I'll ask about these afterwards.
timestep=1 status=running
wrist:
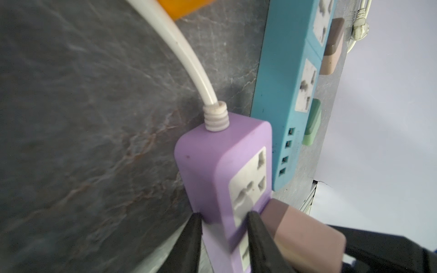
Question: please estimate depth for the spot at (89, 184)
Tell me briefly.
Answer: 58 millimetres from the camera.

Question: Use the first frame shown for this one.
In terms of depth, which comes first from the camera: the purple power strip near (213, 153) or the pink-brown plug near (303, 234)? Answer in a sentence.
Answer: The purple power strip is nearer.

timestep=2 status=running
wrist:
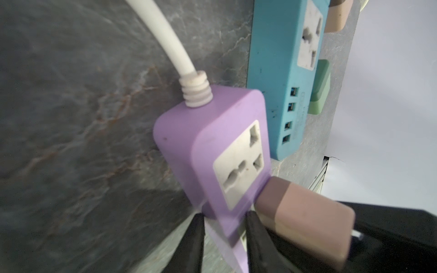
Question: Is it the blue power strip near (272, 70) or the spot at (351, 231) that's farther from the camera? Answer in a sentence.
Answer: I think the blue power strip near (272, 70).

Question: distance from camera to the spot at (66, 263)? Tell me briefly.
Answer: Around 60 millimetres.

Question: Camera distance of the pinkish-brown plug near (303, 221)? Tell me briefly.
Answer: Somewhere near 80 millimetres.

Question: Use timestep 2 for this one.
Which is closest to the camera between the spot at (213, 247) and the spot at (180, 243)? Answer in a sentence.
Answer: The spot at (180, 243) is in front.

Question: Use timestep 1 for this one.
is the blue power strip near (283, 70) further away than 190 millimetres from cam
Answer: no

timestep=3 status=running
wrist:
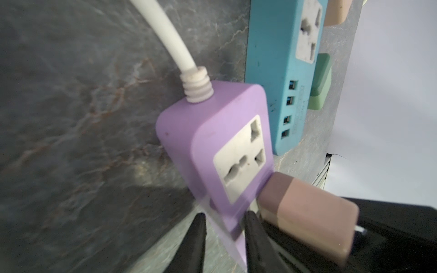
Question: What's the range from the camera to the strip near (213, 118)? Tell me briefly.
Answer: Approximately 58 millimetres.

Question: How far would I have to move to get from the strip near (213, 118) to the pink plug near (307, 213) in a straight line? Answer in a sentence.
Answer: I'd say 69 millimetres.

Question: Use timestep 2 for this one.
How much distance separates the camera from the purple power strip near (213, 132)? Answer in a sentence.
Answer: That's 58 millimetres.

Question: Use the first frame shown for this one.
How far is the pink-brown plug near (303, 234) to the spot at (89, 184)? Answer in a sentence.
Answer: My estimate is 110 millimetres.

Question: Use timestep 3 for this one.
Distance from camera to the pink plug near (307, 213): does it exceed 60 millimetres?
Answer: yes

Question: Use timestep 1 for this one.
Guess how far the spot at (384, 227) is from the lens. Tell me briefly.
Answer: Somewhere near 449 millimetres.

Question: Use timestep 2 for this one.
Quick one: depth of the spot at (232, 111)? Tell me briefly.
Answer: Roughly 63 millimetres from the viewpoint.

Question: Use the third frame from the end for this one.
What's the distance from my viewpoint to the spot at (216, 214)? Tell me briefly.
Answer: 75 millimetres.

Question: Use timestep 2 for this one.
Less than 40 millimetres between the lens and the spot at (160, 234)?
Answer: no

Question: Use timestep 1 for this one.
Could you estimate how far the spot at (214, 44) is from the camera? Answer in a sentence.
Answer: Its depth is about 85 millimetres.

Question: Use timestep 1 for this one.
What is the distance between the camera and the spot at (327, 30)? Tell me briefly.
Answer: Roughly 122 millimetres from the viewpoint.

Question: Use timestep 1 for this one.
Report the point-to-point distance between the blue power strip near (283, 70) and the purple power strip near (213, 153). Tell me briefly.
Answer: Somewhere around 79 millimetres.

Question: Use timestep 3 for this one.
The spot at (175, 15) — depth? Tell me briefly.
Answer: About 69 millimetres.

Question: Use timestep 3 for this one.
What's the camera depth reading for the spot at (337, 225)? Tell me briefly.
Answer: About 73 millimetres.

